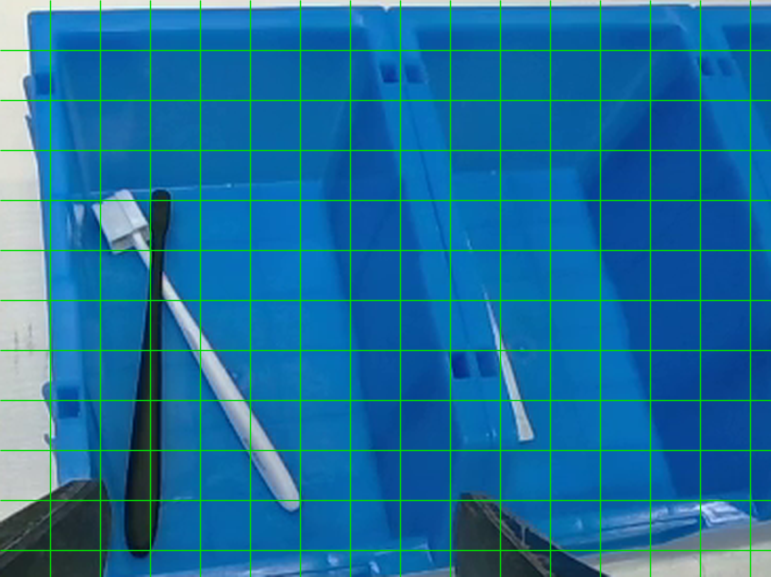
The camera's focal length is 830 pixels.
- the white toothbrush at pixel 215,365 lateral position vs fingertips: Left by 4 centimetres
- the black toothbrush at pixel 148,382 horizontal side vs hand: Left
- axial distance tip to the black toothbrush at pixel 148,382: 17 centimetres
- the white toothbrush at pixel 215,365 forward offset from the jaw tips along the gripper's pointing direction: 18 centimetres
